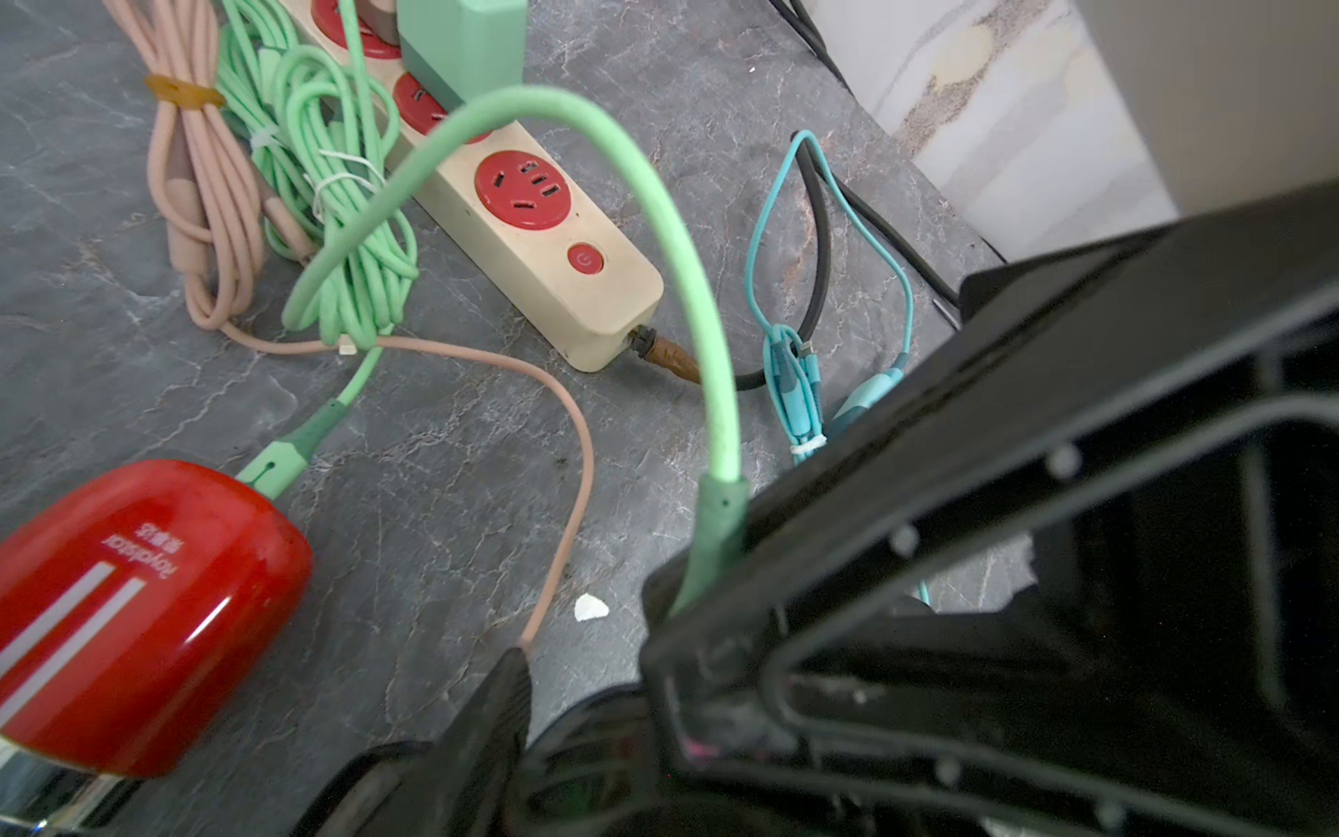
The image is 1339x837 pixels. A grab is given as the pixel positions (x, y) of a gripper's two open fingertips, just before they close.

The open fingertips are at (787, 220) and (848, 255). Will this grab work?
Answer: Yes

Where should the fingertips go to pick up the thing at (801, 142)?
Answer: [[798, 224], [838, 245]]

